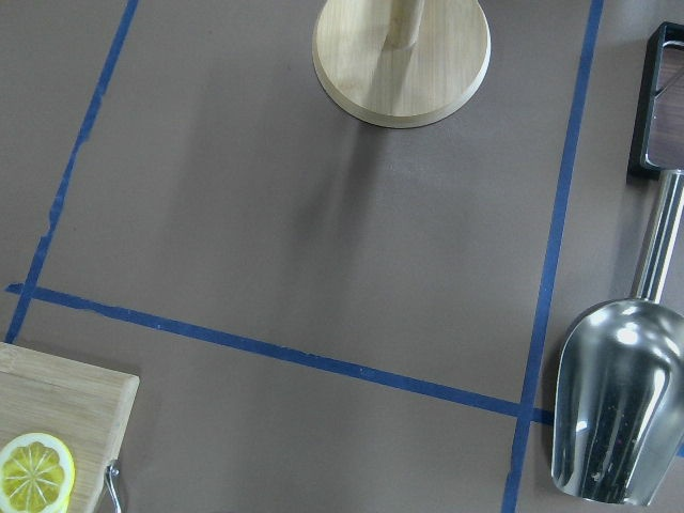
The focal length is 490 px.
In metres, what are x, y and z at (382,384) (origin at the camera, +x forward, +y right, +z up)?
(0.375, 0.029, -0.098)

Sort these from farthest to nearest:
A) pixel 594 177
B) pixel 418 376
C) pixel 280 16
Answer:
pixel 280 16, pixel 594 177, pixel 418 376

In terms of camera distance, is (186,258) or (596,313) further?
(186,258)

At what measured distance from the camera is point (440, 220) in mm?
397

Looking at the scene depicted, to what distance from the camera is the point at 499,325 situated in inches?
14.96

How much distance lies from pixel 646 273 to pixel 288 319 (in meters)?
0.260

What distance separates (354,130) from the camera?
1.358 feet

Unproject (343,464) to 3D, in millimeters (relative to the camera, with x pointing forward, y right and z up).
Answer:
(365, 0, -155)

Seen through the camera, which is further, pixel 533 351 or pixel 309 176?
pixel 309 176

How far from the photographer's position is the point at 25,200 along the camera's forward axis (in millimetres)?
411

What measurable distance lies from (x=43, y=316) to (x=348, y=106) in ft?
0.982

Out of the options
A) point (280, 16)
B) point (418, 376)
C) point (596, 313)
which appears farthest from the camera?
point (280, 16)

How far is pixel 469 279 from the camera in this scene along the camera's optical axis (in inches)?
15.25

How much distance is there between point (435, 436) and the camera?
1.203ft

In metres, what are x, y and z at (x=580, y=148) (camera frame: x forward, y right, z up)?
(0.405, 0.195, 0.088)

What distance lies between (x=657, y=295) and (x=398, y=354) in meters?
0.185

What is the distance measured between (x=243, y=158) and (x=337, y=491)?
27.0 cm

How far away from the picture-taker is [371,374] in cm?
37.6

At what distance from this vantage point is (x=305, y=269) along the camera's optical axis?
0.393 meters

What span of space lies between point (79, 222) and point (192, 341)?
0.138 meters

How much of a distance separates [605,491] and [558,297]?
0.452ft

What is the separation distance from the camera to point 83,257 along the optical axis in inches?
15.76
